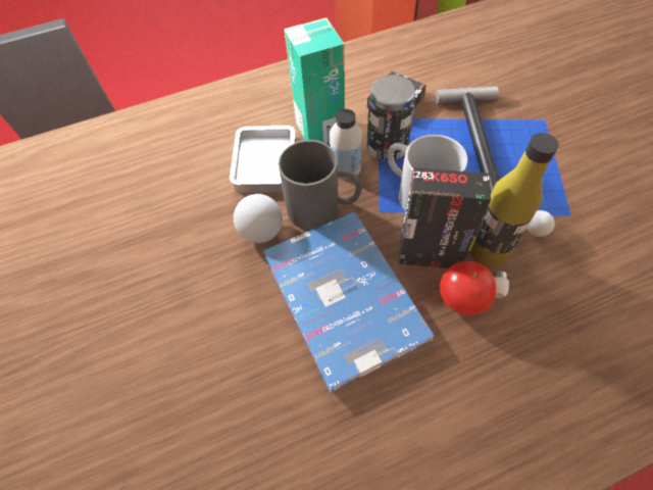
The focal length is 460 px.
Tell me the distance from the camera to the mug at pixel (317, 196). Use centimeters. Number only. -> 65.7
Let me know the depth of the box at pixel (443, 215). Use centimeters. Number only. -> 57.2
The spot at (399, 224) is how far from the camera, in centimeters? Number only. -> 72.9
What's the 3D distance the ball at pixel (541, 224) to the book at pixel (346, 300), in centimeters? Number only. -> 31.2
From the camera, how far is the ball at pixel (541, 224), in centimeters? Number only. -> 67.6
